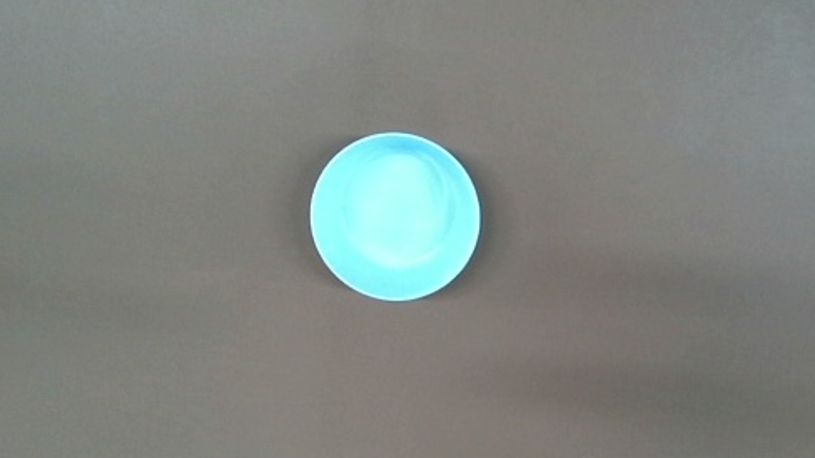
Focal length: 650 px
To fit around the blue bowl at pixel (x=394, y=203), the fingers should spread 12.1 cm.
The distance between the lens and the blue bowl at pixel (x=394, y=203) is 49.3 cm.
